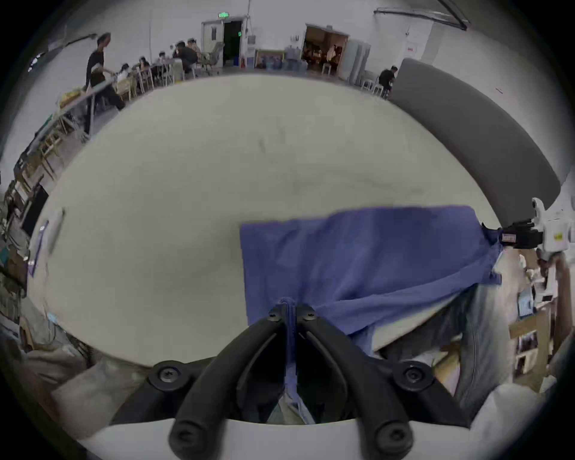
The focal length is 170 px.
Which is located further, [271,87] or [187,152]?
[271,87]

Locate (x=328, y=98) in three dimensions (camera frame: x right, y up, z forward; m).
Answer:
(0.190, 0.614, 0.628)

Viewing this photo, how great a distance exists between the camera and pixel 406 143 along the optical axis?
19.49 inches

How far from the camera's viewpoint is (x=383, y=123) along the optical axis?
0.570 metres

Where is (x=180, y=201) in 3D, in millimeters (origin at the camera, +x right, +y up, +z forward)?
(-164, 45, 225)

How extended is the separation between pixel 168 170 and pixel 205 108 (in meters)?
0.339

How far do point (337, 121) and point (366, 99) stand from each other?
2.301ft

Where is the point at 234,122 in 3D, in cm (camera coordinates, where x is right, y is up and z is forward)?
(-13.7, 28.2, 37.2)

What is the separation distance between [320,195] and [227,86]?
827 millimetres

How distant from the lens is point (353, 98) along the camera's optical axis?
0.751m

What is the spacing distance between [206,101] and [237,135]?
14.00 inches

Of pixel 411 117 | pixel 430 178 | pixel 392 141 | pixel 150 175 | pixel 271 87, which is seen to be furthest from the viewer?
pixel 411 117

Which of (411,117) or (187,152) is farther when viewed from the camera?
(411,117)

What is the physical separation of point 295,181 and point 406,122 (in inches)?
39.78

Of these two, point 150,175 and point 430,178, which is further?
point 430,178

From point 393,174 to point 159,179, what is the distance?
496 millimetres

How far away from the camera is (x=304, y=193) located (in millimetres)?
264

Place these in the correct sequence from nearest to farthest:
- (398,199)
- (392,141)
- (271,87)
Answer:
(398,199), (392,141), (271,87)

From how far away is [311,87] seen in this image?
0.739m

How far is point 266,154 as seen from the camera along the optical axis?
0.996ft

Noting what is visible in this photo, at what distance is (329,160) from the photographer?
0.323m

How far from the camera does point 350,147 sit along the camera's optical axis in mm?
373

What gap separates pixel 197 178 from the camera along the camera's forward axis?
250 millimetres
